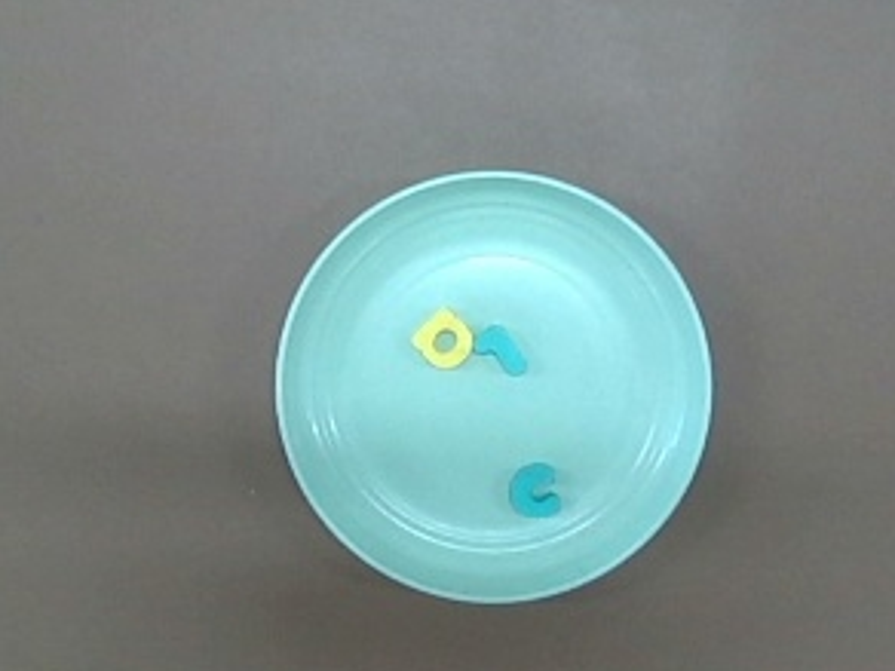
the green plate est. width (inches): 7.7
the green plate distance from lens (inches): 22.1
